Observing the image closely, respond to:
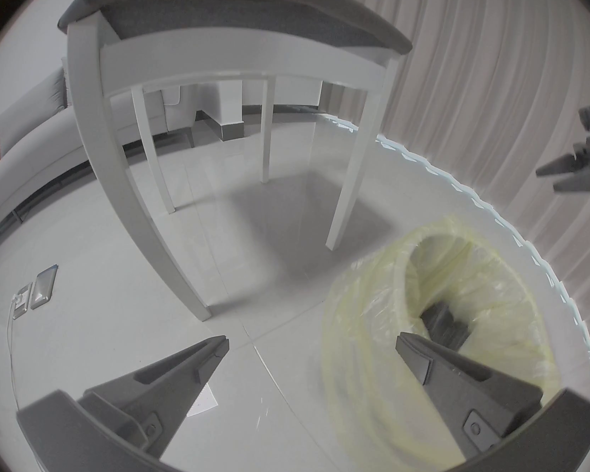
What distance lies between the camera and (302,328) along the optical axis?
318mm

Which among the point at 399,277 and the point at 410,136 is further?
the point at 410,136

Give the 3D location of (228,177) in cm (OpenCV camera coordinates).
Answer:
(-25.6, -22.7, 67.9)

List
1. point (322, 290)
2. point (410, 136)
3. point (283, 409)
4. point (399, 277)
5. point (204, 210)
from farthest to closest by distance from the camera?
point (410, 136), point (204, 210), point (322, 290), point (283, 409), point (399, 277)

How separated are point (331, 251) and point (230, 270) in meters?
0.246

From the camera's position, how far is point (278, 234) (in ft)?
1.586

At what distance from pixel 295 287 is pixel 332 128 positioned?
5.014 feet

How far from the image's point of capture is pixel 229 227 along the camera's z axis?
488 millimetres

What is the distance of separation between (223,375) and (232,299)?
0.144 m

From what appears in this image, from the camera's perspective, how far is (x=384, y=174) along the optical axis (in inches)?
34.07

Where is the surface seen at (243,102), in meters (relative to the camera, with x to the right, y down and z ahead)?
(-0.484, -1.234, 1.464)

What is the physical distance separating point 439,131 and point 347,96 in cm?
92.5

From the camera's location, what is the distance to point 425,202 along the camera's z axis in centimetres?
71.9

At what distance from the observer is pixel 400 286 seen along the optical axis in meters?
0.121

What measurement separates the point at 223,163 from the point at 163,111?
41.7 centimetres

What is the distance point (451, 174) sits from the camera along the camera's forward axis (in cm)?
102.2

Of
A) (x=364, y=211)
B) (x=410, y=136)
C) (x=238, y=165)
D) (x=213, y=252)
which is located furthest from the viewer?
(x=410, y=136)

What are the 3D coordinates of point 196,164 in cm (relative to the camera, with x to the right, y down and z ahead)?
(-44.4, -32.7, 75.3)

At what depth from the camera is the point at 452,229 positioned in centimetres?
17.8

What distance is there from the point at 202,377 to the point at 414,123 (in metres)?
1.688

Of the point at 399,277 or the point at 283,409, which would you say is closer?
the point at 399,277

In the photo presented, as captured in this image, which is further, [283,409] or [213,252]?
[213,252]

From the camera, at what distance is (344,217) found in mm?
382
